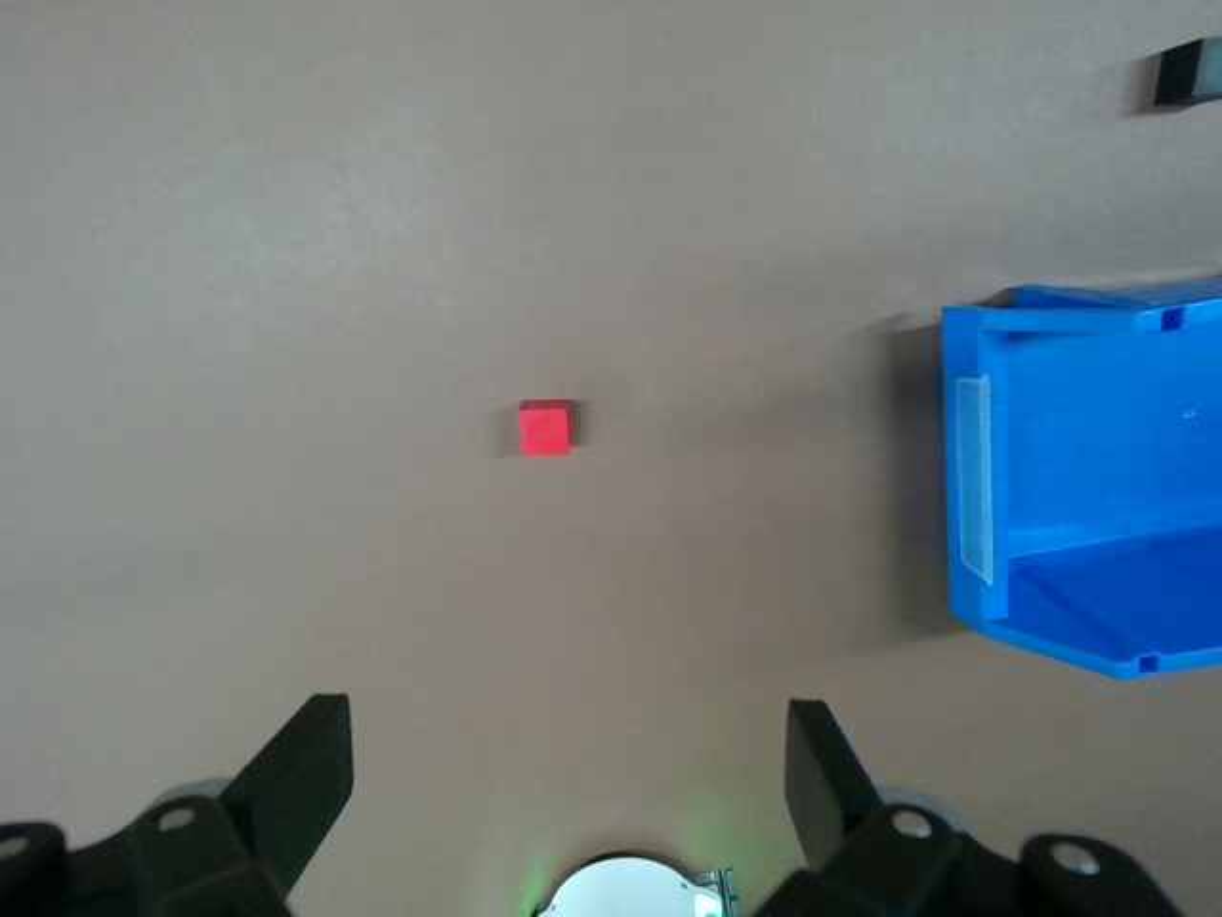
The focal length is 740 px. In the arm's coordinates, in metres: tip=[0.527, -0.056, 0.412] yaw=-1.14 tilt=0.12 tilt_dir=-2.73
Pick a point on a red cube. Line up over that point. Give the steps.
Red cube: pixel (541, 419)
Spot straight below the gripper: (604, 439)
Offset right in the image ≈ -0.044 m
Offset up in the image ≈ 0.021 m
Image right, in the arm's axes = (cos(yaw), sin(yaw)) = (cos(-1.14), sin(-1.14)) = (0.418, -0.909)
Image up, in the arm's axes = (-sin(yaw), cos(yaw)) = (0.909, 0.418)
Move = offset right × image right + offset up × image up = -0.044 × (0.418, -0.909) + 0.021 × (0.909, 0.418) = (0.001, 0.049) m
New position = tip + move = (0.527, -0.056) + (0.001, 0.049) = (0.528, -0.007) m
Length of the move = √(0.001² + 0.049²) = 0.049 m
Lined up before the move (within 0.02 m)? 0.049 ≥ 0.02, so no
